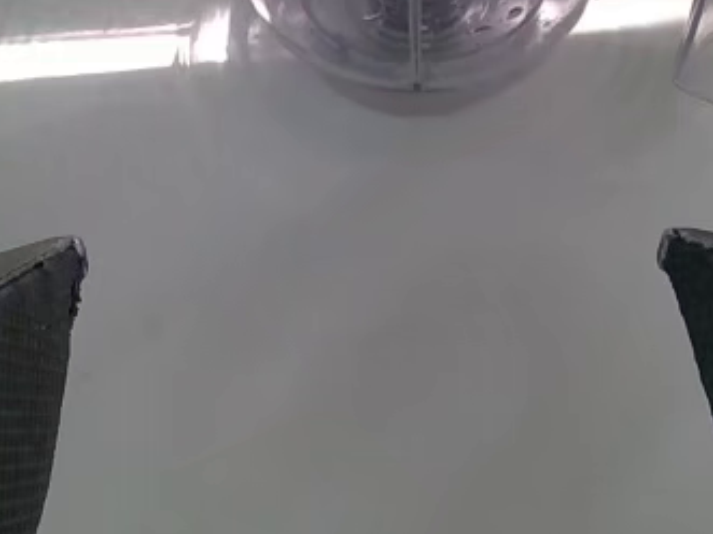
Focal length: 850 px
### please estimate depth for the surface at (182, 113)
No need to be exact.
I'd estimate 256 mm.

### Depth of the surface at (50, 369) from the viewer? No need to be exact.
It's roughly 88 mm from the lens.

### How far away from the viewer does the surface at (283, 121) sit? No need to be exact.
252 mm.

### For the surface at (212, 104) and the surface at (7, 483), how much farther from the camera is the first? No need to be exact.
The surface at (212, 104) is 183 mm farther back.

